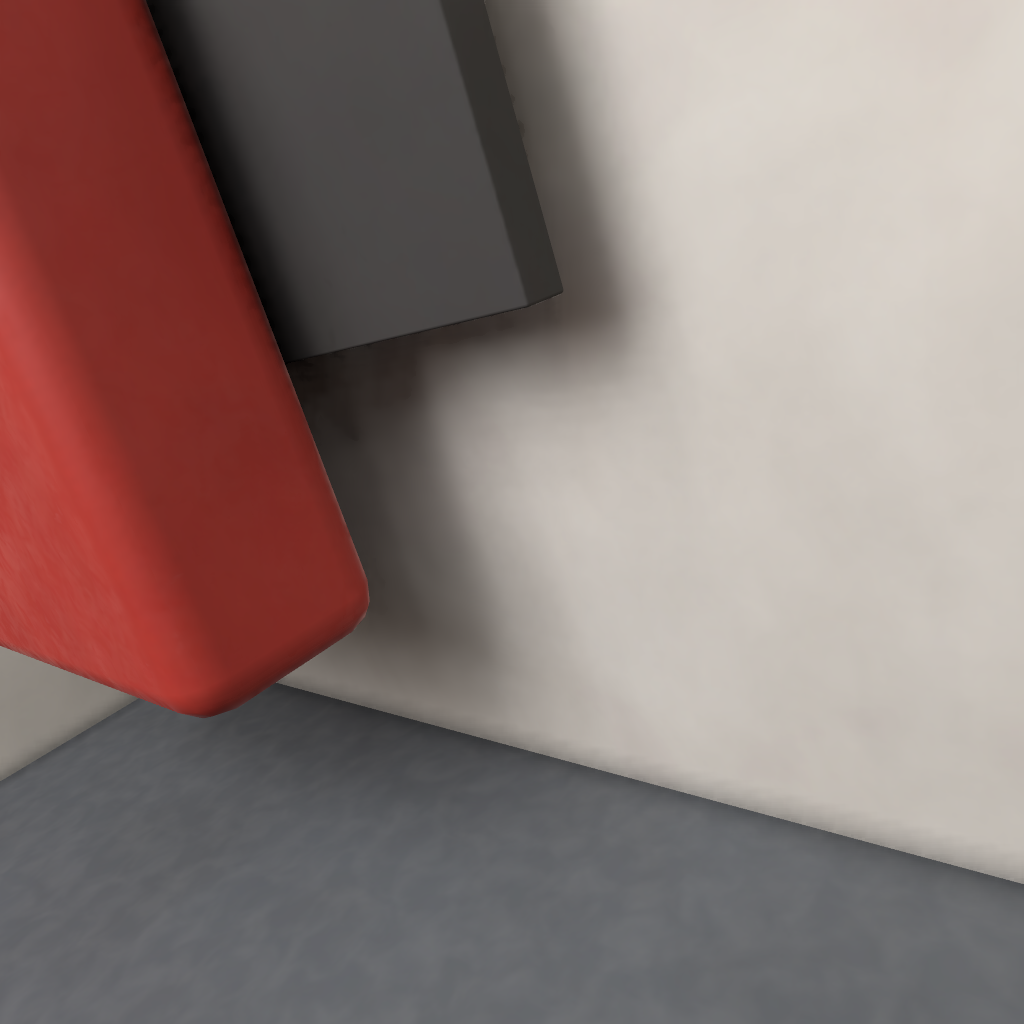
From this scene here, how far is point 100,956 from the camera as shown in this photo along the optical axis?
1.042m

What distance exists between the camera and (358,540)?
1241mm

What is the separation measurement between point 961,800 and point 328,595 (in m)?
0.633

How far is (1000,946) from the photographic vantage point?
2.326ft

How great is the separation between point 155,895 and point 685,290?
1012mm

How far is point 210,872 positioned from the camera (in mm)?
1137

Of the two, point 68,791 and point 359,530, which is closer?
point 359,530

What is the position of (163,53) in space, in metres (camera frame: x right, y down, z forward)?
(-0.323, -0.425, 0.791)

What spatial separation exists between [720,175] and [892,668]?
445mm

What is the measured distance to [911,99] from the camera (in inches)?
22.14

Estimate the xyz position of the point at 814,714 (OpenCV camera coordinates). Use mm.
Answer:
(294, 197, 830)

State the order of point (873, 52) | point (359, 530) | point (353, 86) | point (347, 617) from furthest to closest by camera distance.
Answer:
point (359, 530) > point (347, 617) > point (353, 86) > point (873, 52)

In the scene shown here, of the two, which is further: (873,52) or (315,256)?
(315,256)

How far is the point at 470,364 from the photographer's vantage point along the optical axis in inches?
36.87

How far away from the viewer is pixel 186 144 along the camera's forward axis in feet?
2.599

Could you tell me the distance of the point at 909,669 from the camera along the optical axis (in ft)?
2.432

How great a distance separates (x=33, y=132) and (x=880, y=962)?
990 mm

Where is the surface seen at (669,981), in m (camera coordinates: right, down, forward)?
(0.142, 0.425, 0.772)

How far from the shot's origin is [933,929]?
74.2 cm

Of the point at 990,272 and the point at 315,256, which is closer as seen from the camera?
the point at 990,272

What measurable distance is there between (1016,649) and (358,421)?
2.558ft

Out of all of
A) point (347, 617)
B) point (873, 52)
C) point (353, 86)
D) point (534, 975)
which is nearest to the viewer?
point (873, 52)

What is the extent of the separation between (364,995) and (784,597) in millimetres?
578
